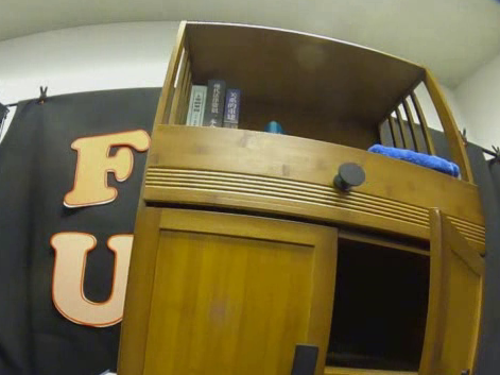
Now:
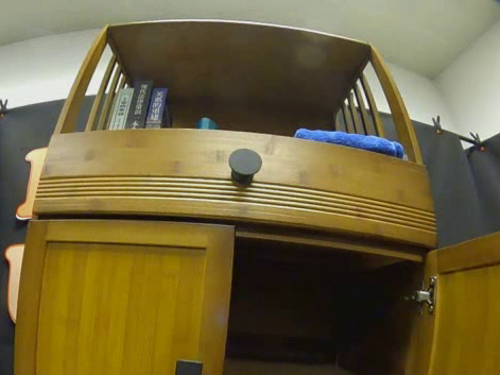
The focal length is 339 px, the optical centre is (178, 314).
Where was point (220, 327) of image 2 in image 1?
[326, 317]
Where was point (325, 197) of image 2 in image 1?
[408, 209]
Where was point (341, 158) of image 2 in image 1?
[415, 176]
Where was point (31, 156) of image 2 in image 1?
[77, 145]
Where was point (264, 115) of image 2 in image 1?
[322, 122]
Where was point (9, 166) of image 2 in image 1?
[52, 154]
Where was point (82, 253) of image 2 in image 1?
[197, 242]
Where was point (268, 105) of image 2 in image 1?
[321, 112]
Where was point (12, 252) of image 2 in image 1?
[63, 240]
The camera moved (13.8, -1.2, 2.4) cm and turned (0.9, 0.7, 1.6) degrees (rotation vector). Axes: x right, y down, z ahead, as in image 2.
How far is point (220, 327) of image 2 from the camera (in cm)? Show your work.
In image 1: (326, 317)
Lens distortion: too large to triangulate
Estimated depth ≈ 39.4 cm
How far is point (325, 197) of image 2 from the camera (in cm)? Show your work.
In image 1: (408, 209)
Lens distortion: too large to triangulate
Estimated depth ≈ 38.1 cm
